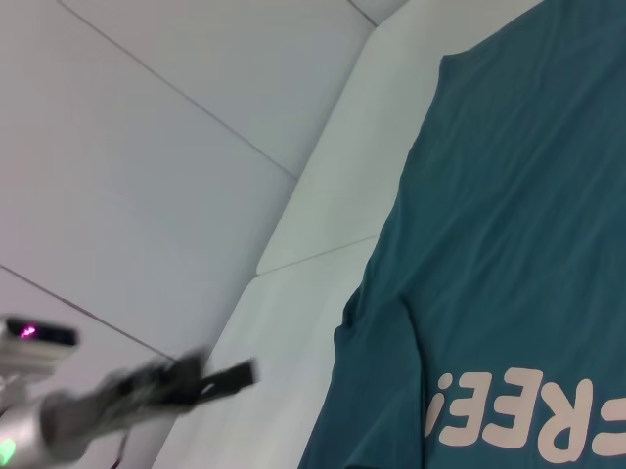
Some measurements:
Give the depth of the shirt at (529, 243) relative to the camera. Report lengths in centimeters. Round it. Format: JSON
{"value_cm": 46}

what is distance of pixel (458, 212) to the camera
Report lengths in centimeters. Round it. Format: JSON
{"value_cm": 57}

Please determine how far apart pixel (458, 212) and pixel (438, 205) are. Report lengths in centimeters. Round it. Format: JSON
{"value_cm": 4}

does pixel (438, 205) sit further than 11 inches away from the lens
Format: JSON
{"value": true}

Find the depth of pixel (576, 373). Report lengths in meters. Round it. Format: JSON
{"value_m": 0.36}

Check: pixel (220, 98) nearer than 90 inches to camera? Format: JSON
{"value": true}

